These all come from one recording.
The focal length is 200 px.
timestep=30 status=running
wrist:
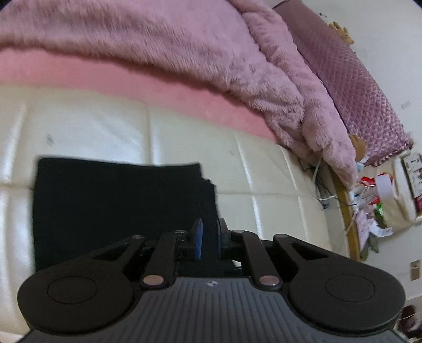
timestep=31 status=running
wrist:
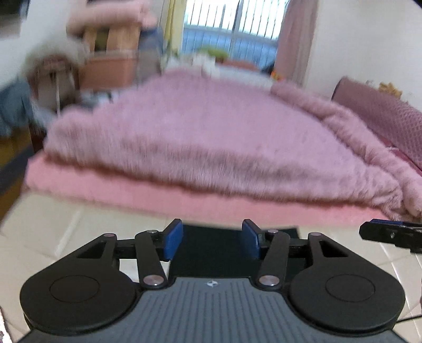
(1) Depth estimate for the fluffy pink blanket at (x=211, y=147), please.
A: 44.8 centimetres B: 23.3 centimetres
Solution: A
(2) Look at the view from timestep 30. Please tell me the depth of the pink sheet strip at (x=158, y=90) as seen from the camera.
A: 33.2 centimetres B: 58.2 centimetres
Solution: A
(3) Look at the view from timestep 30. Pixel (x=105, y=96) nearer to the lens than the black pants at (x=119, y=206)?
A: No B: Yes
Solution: A
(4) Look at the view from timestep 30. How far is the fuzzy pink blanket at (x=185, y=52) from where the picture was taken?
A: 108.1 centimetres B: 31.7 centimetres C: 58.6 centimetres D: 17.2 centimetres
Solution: B
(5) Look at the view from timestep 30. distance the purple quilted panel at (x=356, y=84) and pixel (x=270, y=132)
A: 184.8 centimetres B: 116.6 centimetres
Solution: B
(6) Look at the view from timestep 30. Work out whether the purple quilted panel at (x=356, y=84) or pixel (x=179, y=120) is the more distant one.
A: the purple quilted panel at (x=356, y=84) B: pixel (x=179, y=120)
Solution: A
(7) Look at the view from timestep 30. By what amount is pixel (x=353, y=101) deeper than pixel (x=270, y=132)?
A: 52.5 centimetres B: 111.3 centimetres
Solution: A
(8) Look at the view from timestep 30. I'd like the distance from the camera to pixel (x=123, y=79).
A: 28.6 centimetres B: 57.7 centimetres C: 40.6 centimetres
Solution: A
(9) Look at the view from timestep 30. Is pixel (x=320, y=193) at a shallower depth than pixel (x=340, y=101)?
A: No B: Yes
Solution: B
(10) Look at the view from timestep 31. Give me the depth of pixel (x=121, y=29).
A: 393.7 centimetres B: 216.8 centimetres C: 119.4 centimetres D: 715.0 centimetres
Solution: C
